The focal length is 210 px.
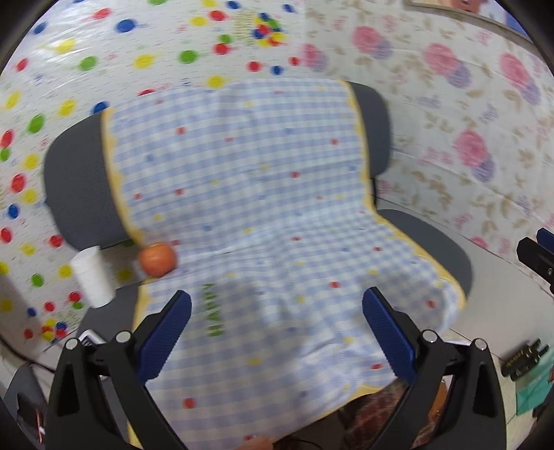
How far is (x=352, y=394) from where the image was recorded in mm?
221

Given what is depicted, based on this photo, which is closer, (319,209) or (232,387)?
(232,387)

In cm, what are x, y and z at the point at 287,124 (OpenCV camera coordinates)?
(2.3, -23.4, 41.2)

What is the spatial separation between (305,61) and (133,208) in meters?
0.79

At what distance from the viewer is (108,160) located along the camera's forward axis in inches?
11.46

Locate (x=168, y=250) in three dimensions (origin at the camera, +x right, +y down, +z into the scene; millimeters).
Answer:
(-219, 33, 395)

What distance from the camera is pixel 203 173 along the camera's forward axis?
371 mm

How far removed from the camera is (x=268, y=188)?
0.45 meters

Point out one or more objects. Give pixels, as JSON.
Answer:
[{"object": "white paper cup", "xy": [92, 278]}]

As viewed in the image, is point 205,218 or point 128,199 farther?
point 205,218

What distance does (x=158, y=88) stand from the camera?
0.38 meters

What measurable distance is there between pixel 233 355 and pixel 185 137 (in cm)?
36.4

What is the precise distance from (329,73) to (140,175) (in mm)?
706

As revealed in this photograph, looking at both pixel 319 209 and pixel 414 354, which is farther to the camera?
pixel 319 209

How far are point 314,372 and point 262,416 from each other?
8.3 cm

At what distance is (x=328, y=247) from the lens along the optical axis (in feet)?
1.39

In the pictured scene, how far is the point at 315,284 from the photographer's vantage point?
33.4cm

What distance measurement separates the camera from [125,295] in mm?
339
